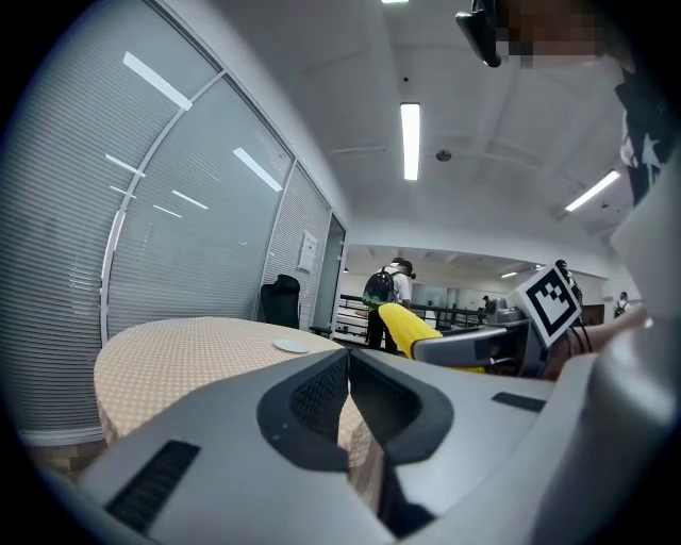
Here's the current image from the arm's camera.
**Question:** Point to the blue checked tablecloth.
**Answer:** Not in frame.

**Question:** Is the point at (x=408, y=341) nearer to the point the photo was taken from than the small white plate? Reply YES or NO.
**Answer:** YES.

